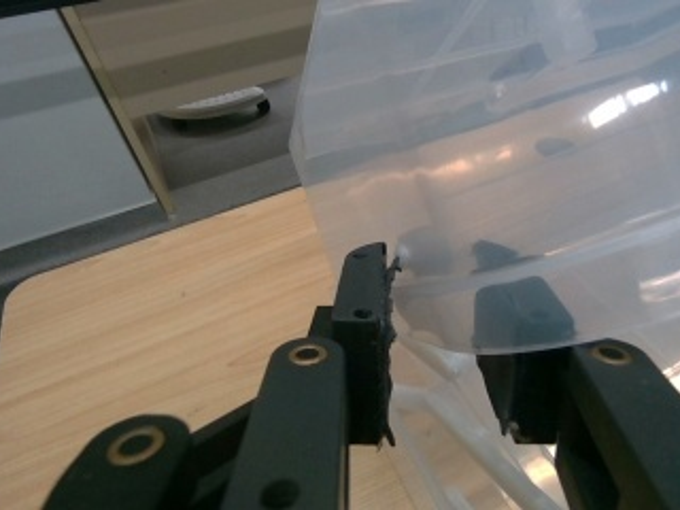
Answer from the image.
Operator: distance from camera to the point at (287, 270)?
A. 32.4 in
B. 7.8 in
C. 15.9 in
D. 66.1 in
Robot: C.
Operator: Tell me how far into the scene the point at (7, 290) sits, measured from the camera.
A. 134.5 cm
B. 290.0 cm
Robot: A.
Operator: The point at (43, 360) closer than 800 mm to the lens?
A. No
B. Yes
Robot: B.
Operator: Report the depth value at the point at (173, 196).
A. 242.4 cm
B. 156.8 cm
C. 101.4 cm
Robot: B.
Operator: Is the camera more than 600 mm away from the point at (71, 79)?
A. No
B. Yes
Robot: B.
